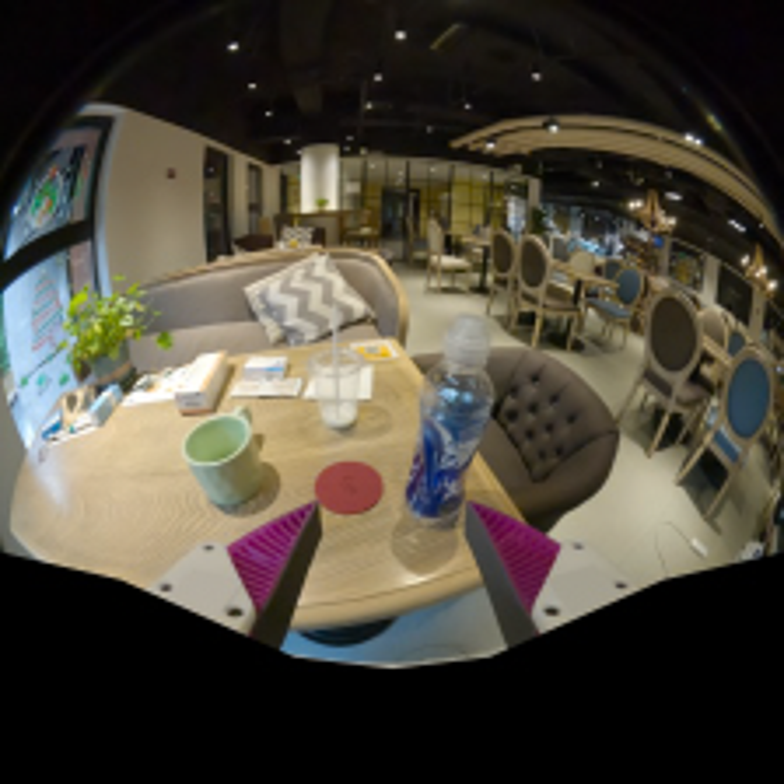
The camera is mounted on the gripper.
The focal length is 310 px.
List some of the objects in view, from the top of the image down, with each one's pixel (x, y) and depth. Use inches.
1. green potted plant: [537, 225], 203.0 in
2. zigzag patterned cushion: [302, 236], 137.9 in
3. brown upholstered chair: [502, 250], 103.7 in
4. brown upholstered chair: [533, 288], 91.2 in
5. zigzag patterned cushion: [299, 299], 50.6 in
6. blue upholstered chair: [614, 309], 102.4 in
7. beige sofa: [204, 309], 54.3 in
8. clear cup with straw: [334, 372], 16.9 in
9. white tissue box: [201, 383], 19.6 in
10. clear plastic water bottle: [456, 397], 9.9 in
11. dark tufted armchair: [551, 439], 28.4 in
12. light green mug: [222, 456], 15.5 in
13. red round coaster: [344, 488], 15.2 in

